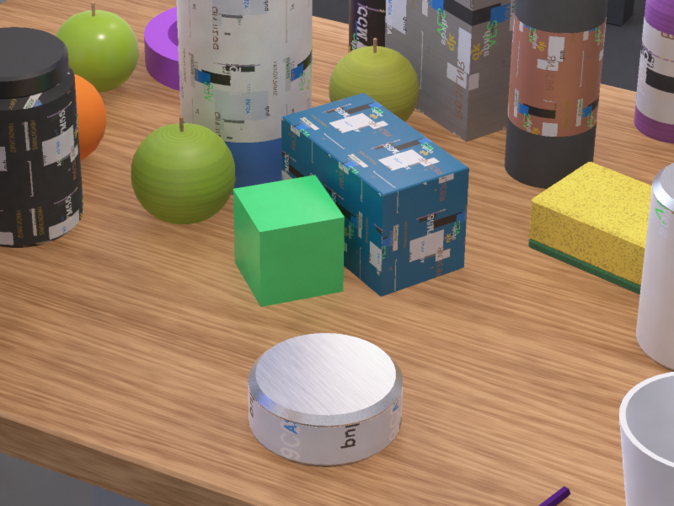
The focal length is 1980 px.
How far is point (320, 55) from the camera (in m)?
1.494
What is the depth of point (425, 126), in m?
1.401
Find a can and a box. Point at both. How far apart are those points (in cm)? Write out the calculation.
Can: pixel (325, 400), depth ≈ 106.6 cm
Box: pixel (382, 190), depth ≈ 118.0 cm
Gap in the image plane ≈ 12.1 cm
Depth gap = 118.0 - 106.6 = 11.4 cm
Distance = sqrt(gap in the image plane^2 + depth gap^2) = sqrt(12.1^2 + 11.4^2) = 16.6 cm
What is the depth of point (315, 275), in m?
1.206
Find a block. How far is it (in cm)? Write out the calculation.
Position in the image: (288, 240)
Edges: (279, 181), (299, 299)
Span in the image = sqrt((299 - 279)^2 + (299 - 181)^2) = 120 px
Physical span ≈ 7.4 cm
Distance = focal length * physical span / span in the image = 1980 * 7.4 / 120 = 122.1 cm
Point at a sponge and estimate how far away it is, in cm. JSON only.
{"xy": [595, 223], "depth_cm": 122.1}
